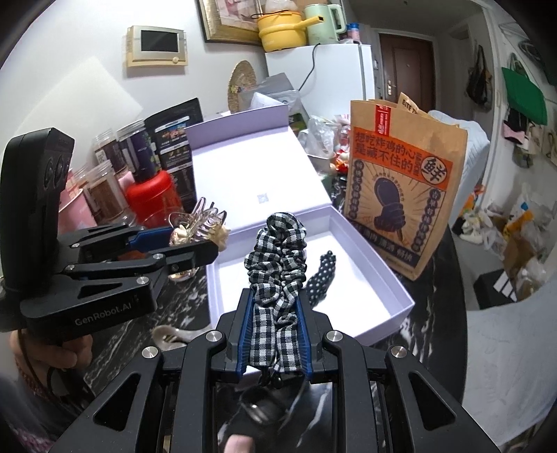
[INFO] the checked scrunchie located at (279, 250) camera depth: 11.7 cm
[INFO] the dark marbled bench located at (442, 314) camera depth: 22.4 cm
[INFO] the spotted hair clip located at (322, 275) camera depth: 28.7 cm
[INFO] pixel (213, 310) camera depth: 24.3 cm
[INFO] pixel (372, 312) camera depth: 25.4 cm
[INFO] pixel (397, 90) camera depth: 244.2 cm
